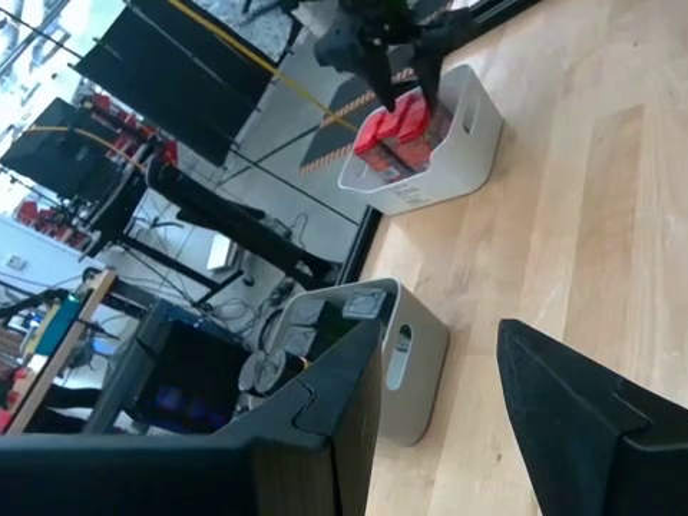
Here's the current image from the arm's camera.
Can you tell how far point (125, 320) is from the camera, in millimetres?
2895 millimetres or so.
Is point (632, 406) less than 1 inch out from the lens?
no
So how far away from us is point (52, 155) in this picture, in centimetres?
Roughly 300.4 centimetres.
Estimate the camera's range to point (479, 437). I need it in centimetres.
Approximately 36.6 centimetres.
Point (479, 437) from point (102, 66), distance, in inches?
Just about 159.3 inches.
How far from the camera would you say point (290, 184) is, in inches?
140.1 inches.
